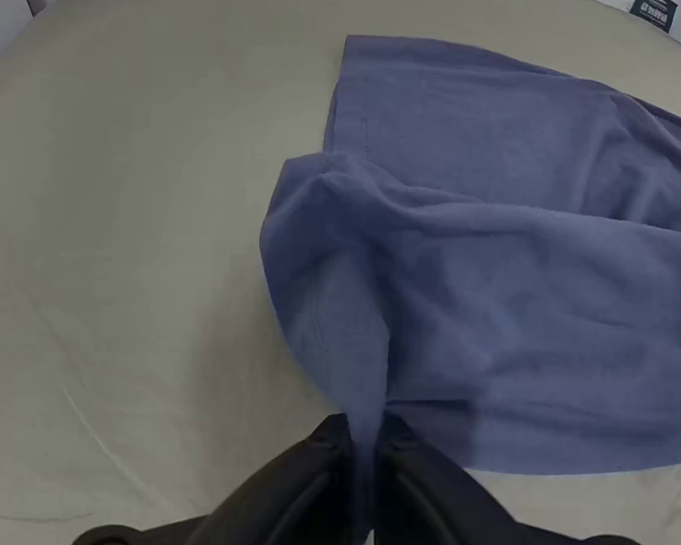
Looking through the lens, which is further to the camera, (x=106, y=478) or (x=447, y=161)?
(x=447, y=161)

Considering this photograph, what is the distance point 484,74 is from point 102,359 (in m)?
0.309

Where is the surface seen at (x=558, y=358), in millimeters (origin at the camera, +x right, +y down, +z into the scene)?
(102, 41, 139)

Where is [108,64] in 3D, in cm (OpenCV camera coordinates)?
(-25.2, -21.9, 27.3)

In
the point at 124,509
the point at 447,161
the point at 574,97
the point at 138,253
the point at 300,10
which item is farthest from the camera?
the point at 300,10

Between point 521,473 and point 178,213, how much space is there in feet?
0.699

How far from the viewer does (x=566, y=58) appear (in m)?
0.285

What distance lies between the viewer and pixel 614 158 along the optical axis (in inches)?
7.49

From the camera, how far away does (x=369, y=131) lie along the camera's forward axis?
0.653 ft

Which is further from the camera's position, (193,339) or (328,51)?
(328,51)

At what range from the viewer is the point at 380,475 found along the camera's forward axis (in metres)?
0.083

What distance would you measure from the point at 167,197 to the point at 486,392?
0.625 feet

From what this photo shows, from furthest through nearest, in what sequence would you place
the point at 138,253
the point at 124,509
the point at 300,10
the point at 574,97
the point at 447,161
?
the point at 300,10, the point at 574,97, the point at 447,161, the point at 138,253, the point at 124,509

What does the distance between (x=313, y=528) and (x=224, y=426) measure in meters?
0.069

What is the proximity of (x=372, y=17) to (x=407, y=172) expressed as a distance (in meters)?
0.238

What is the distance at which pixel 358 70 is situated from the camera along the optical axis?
229 millimetres

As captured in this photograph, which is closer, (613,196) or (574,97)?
(613,196)

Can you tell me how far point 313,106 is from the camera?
214 millimetres

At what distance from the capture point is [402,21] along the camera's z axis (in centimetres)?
29.7

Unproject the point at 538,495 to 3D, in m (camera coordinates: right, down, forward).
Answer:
(0.089, 0.103, 0.119)

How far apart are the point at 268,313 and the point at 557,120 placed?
239 millimetres

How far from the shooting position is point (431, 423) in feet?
0.430

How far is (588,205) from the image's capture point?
178 mm
